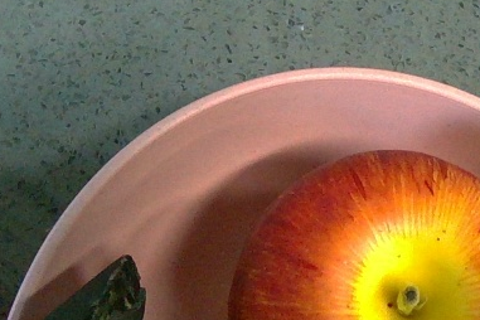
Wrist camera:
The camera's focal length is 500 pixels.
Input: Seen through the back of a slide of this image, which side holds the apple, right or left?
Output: left
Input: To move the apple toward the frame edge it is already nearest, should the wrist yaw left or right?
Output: left
